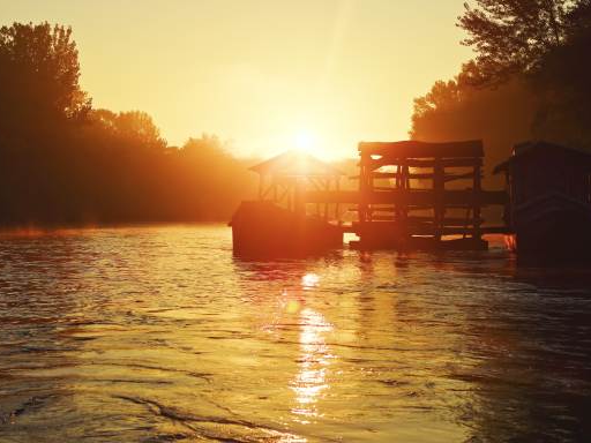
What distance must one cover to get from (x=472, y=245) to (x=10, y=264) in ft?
67.4

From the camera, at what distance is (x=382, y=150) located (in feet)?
129

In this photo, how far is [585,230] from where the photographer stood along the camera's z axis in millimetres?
30826

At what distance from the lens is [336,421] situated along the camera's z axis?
24.3ft

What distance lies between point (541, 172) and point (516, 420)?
27.6 metres

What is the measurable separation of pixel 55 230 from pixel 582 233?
1506 inches

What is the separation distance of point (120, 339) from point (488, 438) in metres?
6.48

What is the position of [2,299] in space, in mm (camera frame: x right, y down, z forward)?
(-5884, 1567, 17492)

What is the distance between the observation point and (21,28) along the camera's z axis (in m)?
79.3

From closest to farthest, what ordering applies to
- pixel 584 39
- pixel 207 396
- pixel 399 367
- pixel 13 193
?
pixel 207 396, pixel 399 367, pixel 584 39, pixel 13 193

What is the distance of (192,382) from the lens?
358 inches

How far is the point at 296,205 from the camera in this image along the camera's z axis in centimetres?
4494

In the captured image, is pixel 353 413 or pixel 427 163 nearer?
pixel 353 413

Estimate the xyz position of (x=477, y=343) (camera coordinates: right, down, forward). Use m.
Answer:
(2.48, 1.66, 11.88)

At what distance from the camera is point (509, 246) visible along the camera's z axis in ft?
126

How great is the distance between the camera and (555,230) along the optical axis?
102ft

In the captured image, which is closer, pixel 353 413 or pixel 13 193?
pixel 353 413

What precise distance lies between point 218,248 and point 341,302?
23.2 meters

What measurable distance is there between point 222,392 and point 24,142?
72.3 m

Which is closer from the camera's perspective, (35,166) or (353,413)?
(353,413)

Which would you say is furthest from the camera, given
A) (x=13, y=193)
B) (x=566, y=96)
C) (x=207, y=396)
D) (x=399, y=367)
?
(x=13, y=193)

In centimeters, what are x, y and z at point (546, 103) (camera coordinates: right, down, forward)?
(1294, -610, 4486)

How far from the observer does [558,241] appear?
31.1 m
